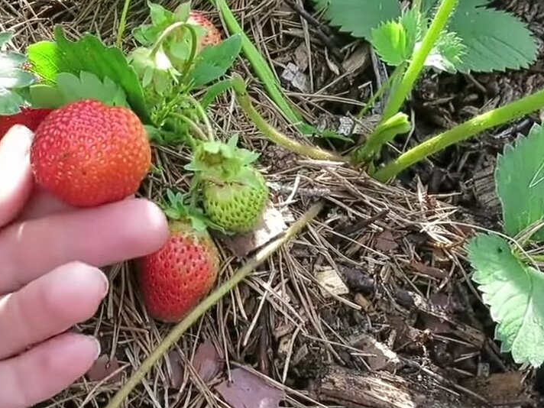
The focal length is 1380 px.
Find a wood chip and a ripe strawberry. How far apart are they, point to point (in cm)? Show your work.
Wood chip: pixel (250, 396), depth ≈ 45.9 cm
Ripe strawberry: pixel (179, 269), depth ≈ 44.0 cm
Offset in the image plane ≈ 4.9 cm
Depth offset = 45.9 - 44.0 = 1.9 cm
Total distance = sqrt(offset in the image plane^2 + depth offset^2) = sqrt(4.9^2 + 1.9^2) = 5.3 cm
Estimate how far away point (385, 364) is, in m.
0.460
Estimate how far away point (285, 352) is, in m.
0.462
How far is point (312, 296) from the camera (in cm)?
46.7
